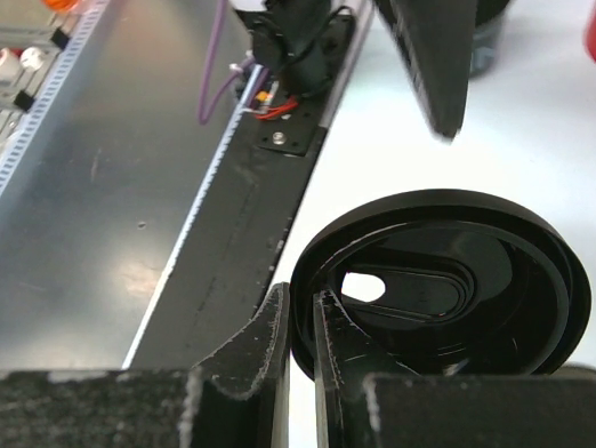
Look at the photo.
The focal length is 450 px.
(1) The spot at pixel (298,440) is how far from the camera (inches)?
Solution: Approximately 15.8in
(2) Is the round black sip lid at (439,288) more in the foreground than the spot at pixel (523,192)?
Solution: Yes
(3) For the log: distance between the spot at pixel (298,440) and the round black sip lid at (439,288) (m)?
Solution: Approximately 0.306m
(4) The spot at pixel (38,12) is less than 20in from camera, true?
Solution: No
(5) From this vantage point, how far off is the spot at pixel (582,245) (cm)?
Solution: Approximately 38.7cm
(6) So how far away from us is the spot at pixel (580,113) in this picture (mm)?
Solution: Approximately 433mm
